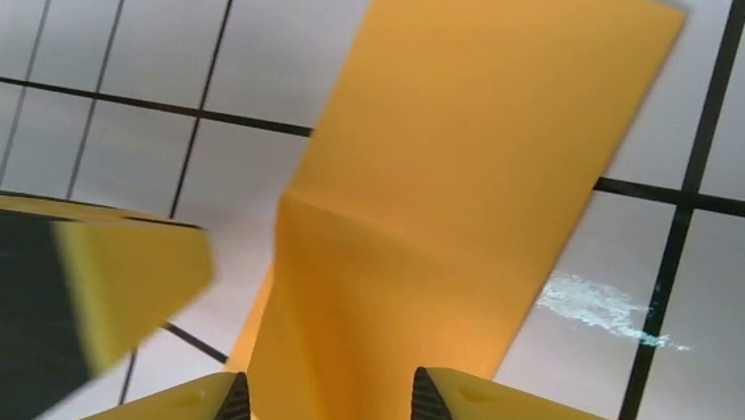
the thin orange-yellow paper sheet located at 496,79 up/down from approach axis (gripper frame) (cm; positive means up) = 3
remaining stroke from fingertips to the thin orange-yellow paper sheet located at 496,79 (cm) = 10
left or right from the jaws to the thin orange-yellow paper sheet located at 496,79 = right
